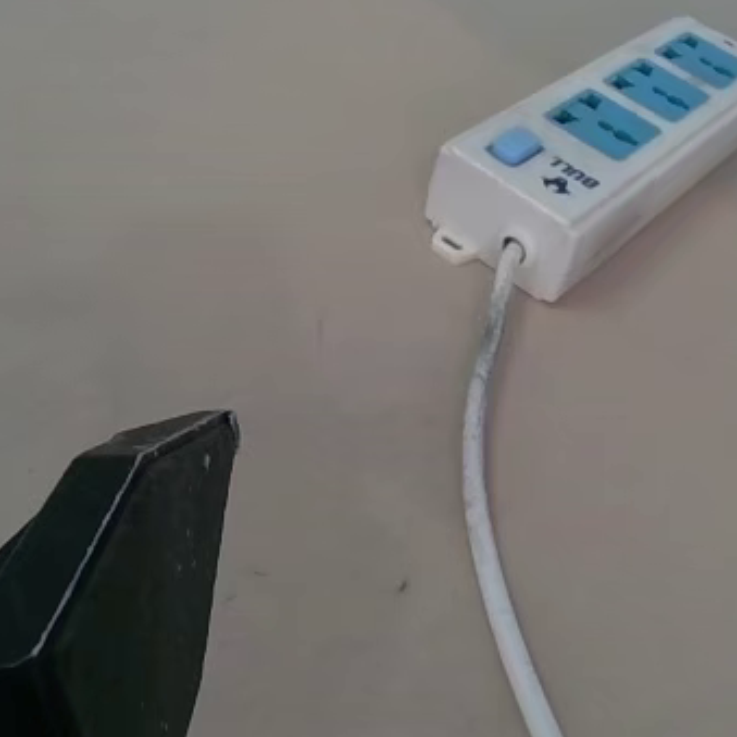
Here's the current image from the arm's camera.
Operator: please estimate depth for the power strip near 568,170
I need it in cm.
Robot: 27.5
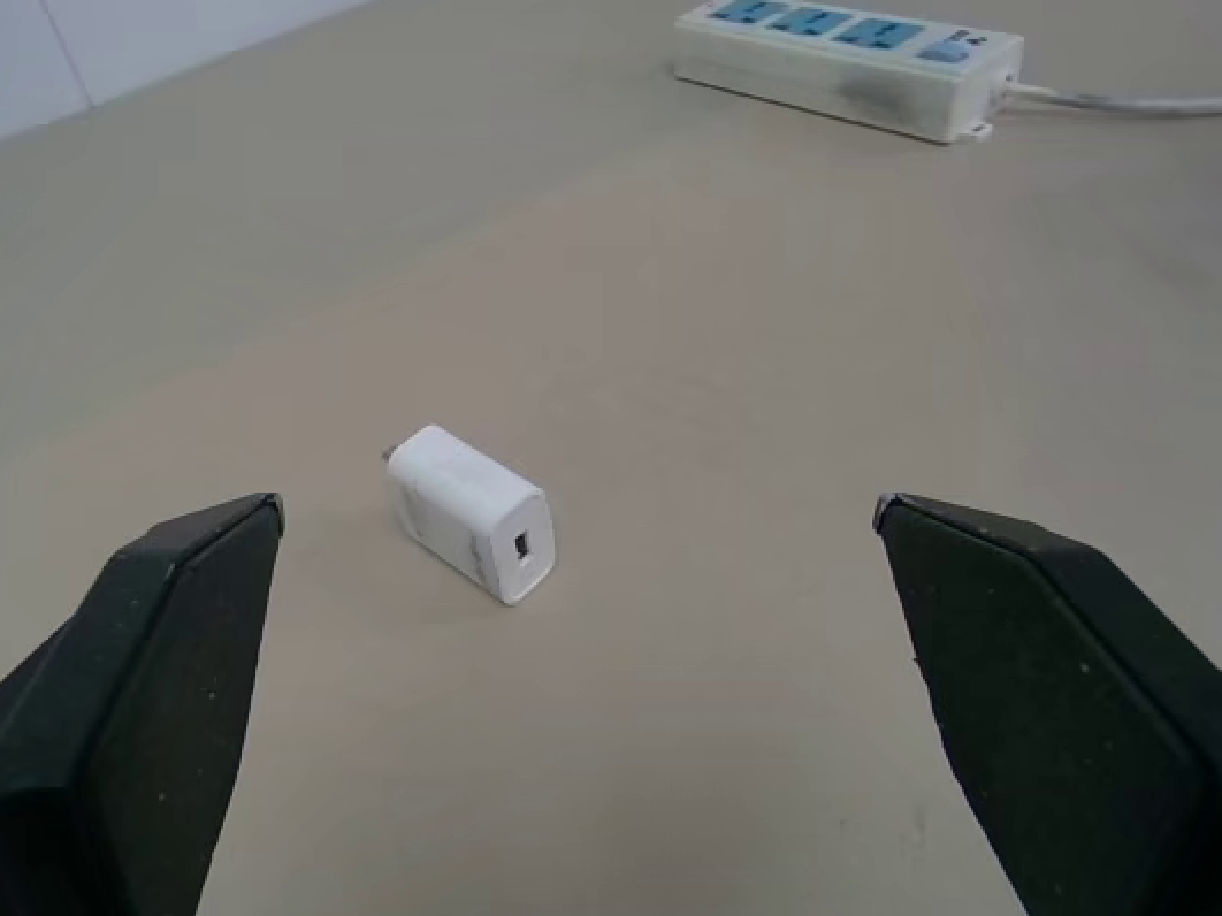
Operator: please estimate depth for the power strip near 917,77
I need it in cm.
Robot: 39.0
